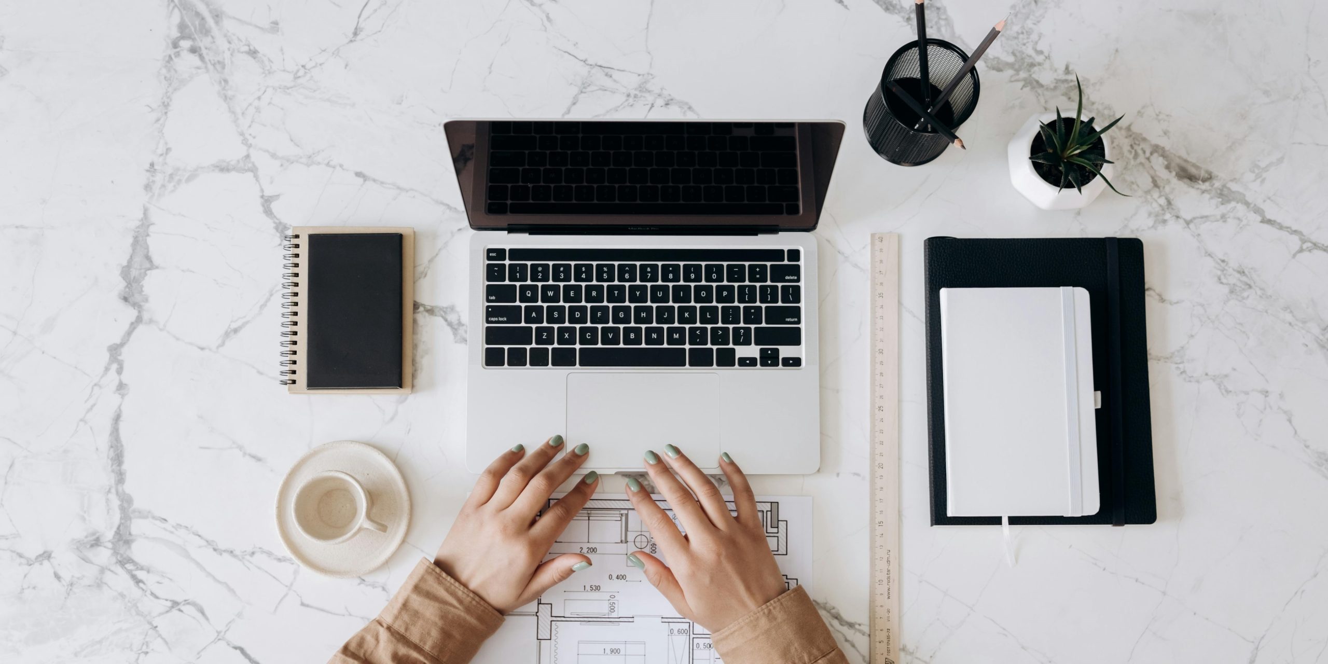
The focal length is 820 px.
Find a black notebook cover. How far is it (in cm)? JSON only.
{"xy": [1110, 357], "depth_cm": 72.8}
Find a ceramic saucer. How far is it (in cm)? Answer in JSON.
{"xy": [380, 510], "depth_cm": 72.2}
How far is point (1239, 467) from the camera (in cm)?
74.1
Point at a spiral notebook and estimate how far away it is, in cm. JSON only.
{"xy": [347, 309], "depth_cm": 72.4}
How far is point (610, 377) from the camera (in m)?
0.715
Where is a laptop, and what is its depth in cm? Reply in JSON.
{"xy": [643, 287], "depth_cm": 72.5}
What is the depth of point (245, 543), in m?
0.738
